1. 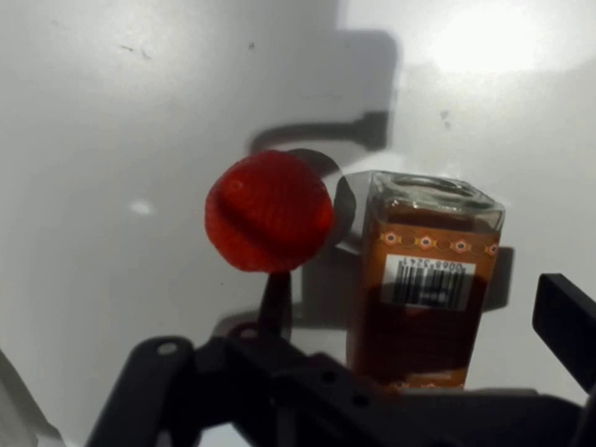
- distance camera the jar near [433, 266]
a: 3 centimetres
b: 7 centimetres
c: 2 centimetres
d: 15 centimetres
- d
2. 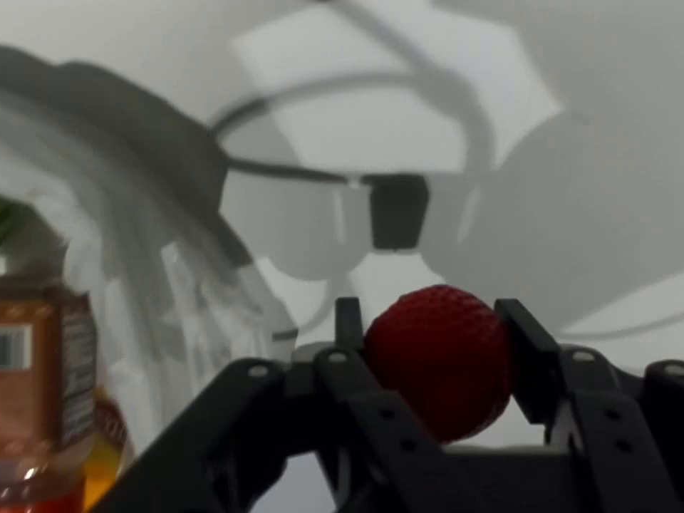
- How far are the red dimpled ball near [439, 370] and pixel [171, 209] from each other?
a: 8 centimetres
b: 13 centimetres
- b
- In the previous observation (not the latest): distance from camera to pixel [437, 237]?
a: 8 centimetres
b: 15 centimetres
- b
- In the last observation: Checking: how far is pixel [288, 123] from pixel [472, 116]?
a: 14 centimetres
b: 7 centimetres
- b
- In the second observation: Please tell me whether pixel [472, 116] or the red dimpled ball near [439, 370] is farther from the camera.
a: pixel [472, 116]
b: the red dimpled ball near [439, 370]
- a
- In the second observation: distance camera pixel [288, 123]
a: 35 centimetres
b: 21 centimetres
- b
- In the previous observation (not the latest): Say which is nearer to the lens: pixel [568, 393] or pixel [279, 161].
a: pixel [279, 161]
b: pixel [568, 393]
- a
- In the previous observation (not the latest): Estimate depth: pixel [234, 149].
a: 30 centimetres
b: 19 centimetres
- b
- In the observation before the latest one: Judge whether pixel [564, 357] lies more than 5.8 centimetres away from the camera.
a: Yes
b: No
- a
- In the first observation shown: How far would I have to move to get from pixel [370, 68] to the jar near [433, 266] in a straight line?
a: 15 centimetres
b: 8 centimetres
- b
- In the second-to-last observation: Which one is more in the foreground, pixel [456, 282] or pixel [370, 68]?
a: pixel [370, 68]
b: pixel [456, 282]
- b
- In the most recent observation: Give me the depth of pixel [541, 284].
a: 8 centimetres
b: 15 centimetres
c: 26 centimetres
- c
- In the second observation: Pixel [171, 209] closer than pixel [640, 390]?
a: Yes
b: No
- b
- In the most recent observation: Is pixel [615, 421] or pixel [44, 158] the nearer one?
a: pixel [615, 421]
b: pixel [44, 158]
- a
